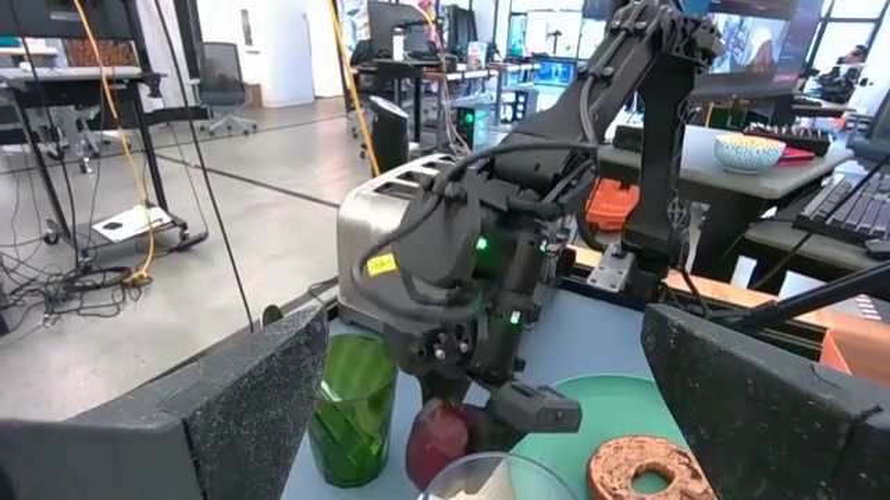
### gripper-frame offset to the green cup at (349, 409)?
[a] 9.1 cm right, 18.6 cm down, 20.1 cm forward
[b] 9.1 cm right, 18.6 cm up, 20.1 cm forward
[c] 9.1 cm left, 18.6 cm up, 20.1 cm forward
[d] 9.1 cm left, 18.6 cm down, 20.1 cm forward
d

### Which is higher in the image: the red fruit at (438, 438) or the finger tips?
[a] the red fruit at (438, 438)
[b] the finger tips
b

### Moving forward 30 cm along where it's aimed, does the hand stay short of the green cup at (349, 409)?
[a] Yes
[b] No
b

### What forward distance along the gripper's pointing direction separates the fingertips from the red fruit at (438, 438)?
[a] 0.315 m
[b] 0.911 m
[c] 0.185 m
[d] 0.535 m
c

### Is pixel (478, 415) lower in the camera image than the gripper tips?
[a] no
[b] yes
b

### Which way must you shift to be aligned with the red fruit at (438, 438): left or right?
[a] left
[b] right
a

